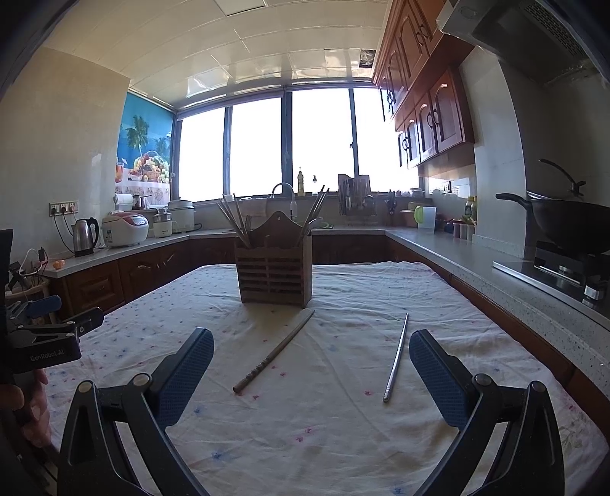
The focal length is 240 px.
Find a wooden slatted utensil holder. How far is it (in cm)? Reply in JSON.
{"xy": [274, 271], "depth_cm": 45.3}
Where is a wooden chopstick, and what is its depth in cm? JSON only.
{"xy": [238, 388], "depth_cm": 22.1}
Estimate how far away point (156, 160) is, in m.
1.916
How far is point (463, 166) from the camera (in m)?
1.227
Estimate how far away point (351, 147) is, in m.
2.065
